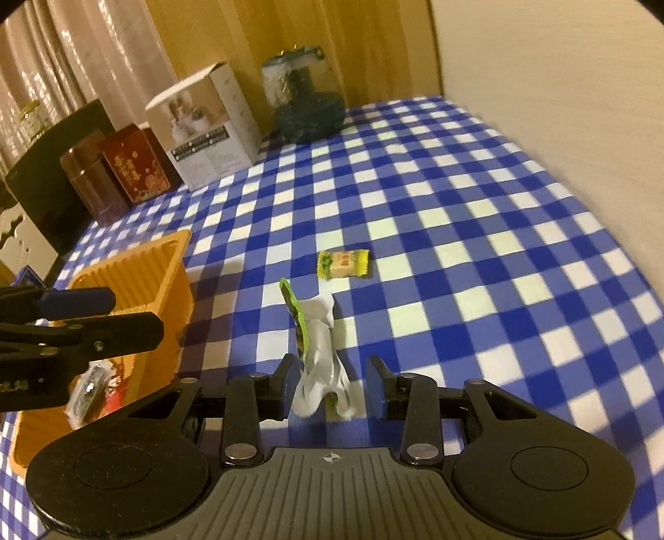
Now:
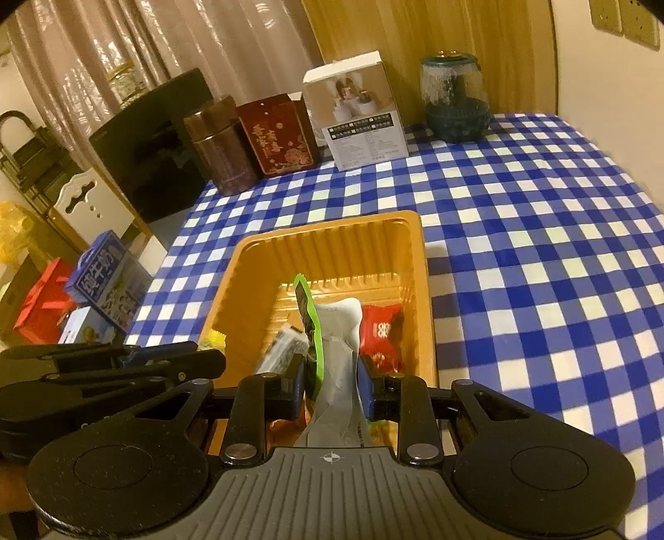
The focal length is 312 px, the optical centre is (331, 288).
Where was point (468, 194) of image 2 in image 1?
[291, 198]
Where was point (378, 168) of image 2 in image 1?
[221, 183]
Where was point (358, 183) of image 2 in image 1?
[198, 202]
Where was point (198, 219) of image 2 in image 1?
[79, 252]
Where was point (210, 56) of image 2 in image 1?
[122, 81]
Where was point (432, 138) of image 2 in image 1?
[285, 142]
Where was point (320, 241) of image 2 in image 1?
[123, 270]
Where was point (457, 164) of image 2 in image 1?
[295, 166]
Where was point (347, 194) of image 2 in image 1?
[187, 215]
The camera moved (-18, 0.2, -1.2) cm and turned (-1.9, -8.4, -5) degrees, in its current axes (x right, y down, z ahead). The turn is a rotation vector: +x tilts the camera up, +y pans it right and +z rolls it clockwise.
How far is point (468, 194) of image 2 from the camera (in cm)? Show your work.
Same point in image 1: (291, 198)
Lens distortion: too large to triangulate
Estimated depth ≈ 40.0 cm
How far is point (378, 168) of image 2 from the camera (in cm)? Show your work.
Same point in image 1: (221, 183)
Lens distortion: too large to triangulate
Estimated depth ≈ 51.1 cm
